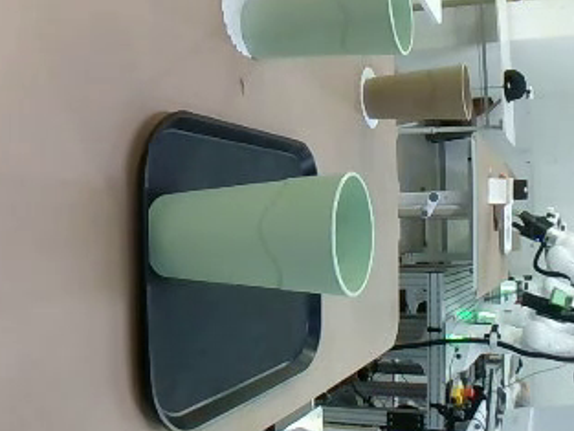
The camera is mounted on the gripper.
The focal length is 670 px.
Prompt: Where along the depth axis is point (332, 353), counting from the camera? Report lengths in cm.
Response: 91.2 centimetres

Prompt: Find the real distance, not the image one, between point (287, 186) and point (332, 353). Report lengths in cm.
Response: 50.6 centimetres

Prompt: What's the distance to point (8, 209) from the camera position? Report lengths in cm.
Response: 37.4 centimetres

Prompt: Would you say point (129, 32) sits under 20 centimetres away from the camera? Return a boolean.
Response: false

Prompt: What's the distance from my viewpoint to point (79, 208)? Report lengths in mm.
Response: 435 millimetres

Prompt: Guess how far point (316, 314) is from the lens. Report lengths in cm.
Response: 81.5 centimetres

